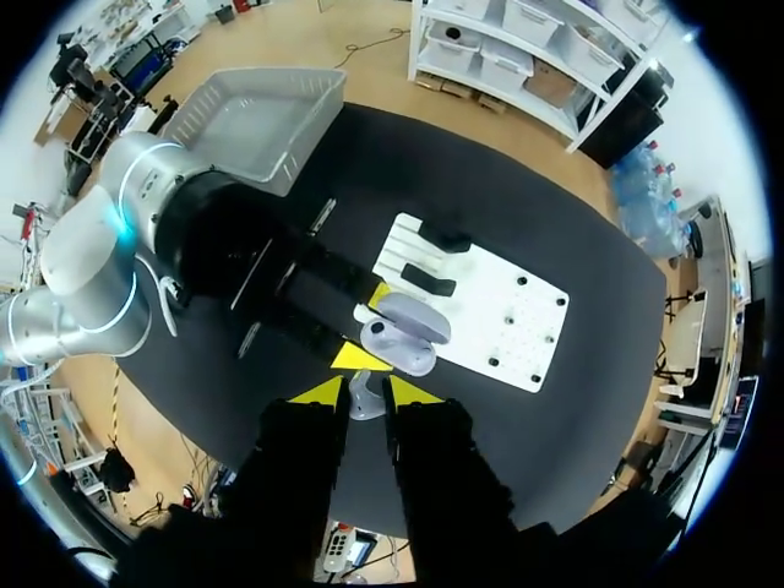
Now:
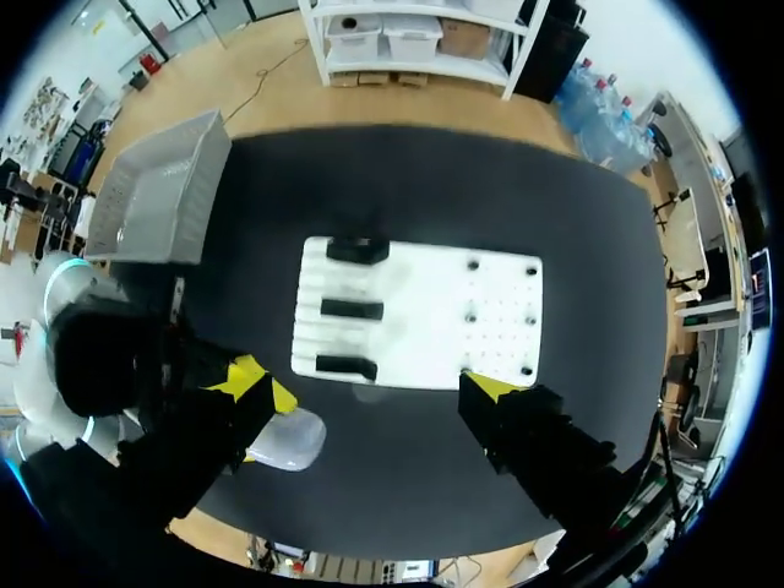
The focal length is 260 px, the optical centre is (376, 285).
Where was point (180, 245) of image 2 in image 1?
[280, 175]
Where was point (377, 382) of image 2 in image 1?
hidden
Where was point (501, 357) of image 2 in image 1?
[521, 360]
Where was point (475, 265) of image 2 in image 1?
[524, 281]
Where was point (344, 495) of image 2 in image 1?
[350, 449]
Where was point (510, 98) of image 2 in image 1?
[573, 152]
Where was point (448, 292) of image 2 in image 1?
[498, 294]
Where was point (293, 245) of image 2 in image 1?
[384, 214]
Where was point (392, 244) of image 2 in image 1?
[472, 243]
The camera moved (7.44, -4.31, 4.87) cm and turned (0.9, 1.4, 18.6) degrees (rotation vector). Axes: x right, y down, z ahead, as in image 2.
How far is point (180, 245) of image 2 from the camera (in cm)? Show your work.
Match in image 1: (280, 175)
Lens distortion: too large to triangulate
Depth ≈ 26.2 cm
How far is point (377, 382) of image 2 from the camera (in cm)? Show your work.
Match in image 1: hidden, so can't triangulate
Depth ≈ 27.4 cm
